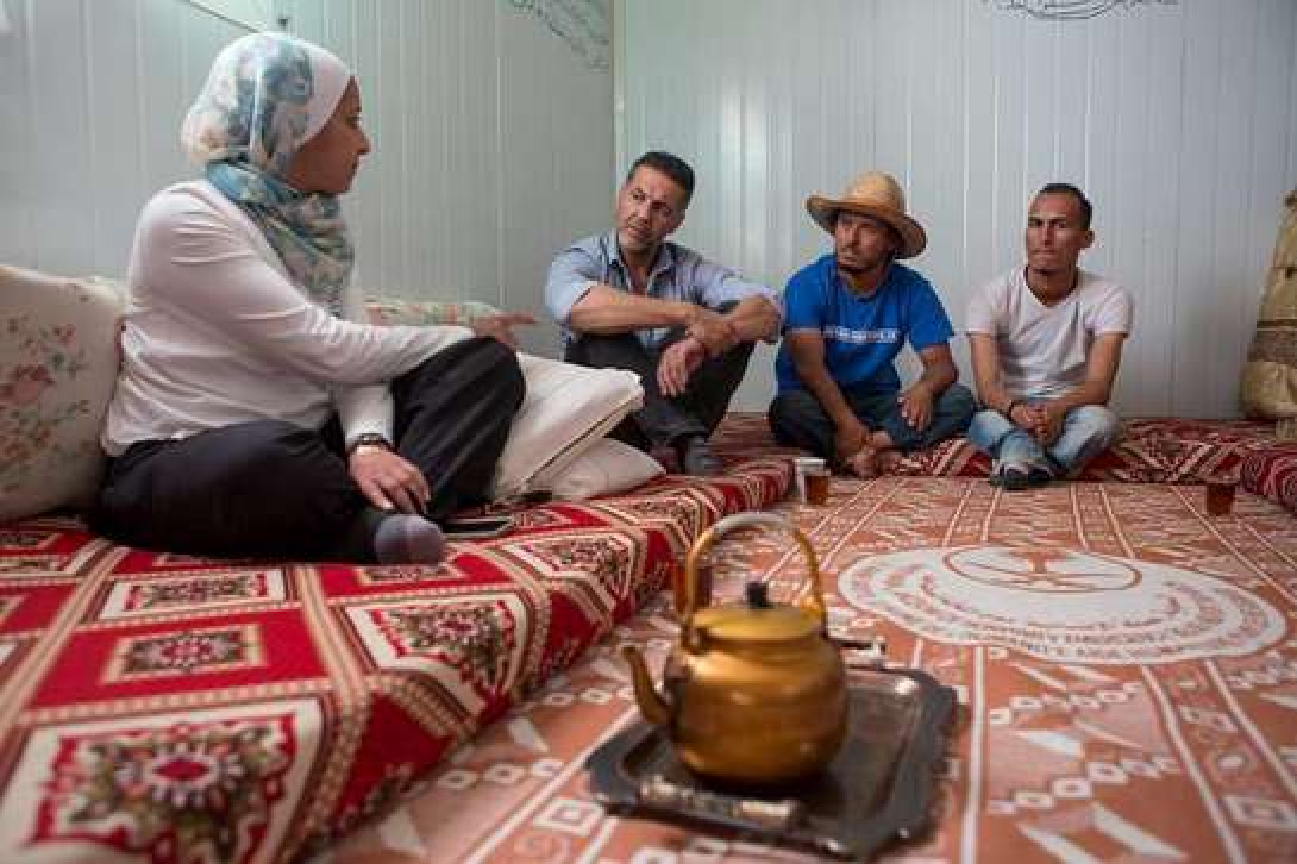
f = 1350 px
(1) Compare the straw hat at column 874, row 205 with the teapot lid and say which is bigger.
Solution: straw hat
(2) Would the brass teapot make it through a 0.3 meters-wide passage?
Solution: Yes.
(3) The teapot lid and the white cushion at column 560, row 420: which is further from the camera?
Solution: white cushion
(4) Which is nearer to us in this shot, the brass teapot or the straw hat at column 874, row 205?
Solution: brass teapot
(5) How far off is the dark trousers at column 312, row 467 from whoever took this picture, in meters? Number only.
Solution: 1.79
